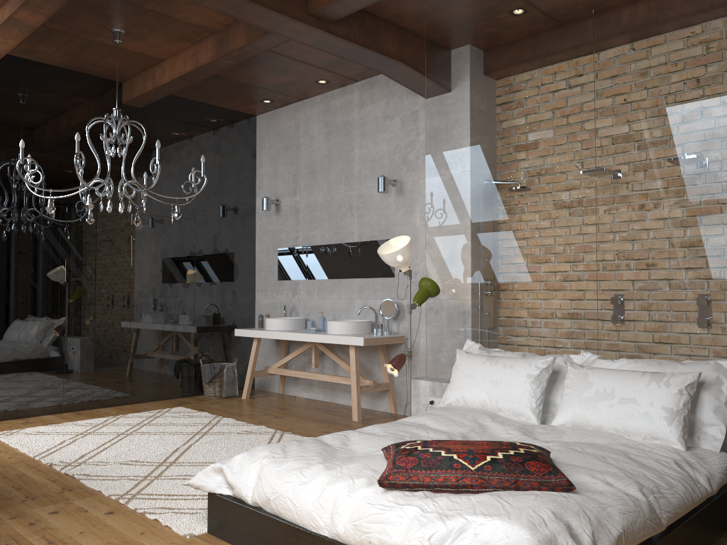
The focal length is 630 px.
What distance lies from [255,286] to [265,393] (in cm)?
132

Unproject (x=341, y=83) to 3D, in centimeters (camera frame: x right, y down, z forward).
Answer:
(-23, -198, 660)

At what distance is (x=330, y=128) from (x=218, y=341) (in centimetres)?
277

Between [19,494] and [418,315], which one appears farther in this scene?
[418,315]

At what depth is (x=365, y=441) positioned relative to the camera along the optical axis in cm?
318

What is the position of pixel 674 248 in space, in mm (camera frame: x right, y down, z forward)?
(1841, -141, 3732)

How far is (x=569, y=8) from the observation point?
424 centimetres

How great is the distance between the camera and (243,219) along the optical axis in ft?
25.0

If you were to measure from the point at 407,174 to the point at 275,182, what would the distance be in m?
2.08

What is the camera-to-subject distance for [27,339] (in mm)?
5867

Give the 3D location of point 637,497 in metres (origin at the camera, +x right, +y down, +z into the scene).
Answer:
(1.06, 0.87, 2.43)

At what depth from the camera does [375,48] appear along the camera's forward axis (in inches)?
197

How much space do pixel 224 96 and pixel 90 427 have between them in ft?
12.4

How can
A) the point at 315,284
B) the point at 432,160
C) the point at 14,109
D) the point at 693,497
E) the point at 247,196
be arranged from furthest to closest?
1. the point at 247,196
2. the point at 315,284
3. the point at 14,109
4. the point at 432,160
5. the point at 693,497

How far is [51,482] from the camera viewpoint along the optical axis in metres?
3.83

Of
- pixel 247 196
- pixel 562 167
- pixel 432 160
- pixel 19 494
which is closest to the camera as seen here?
pixel 19 494

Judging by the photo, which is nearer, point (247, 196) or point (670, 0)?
point (670, 0)

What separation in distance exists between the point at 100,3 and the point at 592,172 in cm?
383

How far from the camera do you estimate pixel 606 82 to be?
4048mm

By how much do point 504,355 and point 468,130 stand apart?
1752 mm

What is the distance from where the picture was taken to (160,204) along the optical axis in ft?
22.5

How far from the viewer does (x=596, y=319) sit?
13.3 ft

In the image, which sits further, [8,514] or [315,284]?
[315,284]
